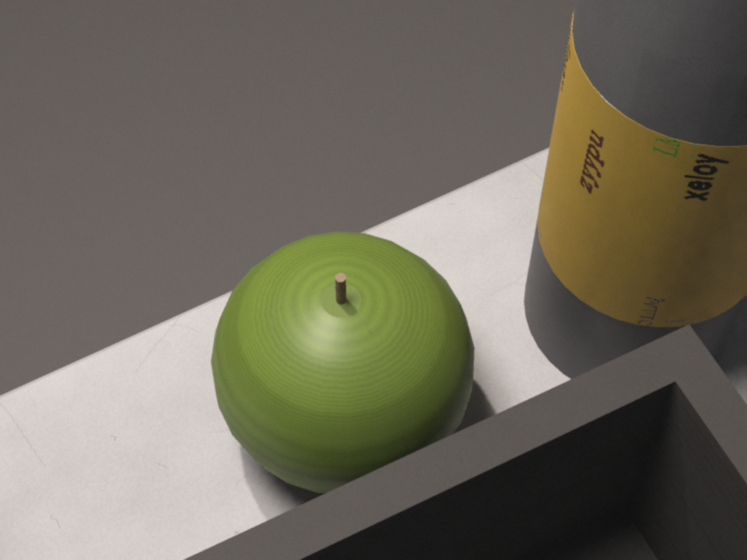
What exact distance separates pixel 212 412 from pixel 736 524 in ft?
0.485

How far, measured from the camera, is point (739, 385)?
15.56 inches

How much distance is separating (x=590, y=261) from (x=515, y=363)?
60 mm

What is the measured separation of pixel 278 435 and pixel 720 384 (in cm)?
10.3

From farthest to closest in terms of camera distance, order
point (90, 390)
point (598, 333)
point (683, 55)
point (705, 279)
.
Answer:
point (90, 390) → point (598, 333) → point (705, 279) → point (683, 55)

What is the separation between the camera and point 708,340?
37.2 centimetres

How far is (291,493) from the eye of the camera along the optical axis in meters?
0.378

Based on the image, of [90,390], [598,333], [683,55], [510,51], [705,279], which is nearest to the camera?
[683,55]

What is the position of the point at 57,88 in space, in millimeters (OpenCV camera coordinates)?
(-321, -195, 1446)

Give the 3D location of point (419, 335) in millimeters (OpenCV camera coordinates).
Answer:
(11, 13, 338)

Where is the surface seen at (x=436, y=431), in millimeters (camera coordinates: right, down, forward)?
(15, 37, 346)

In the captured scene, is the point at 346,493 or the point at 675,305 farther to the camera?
the point at 675,305

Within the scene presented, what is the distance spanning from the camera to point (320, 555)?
294 mm

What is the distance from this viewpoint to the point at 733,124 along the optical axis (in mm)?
289

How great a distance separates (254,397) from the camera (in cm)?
33.9

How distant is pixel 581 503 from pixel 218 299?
12.3 cm

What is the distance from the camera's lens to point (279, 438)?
1.111 feet

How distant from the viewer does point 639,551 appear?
1.202ft

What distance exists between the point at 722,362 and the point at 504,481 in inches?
4.49

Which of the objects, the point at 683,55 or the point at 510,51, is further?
the point at 510,51

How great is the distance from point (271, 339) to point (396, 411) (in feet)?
0.112

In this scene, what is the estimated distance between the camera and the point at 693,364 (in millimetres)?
314
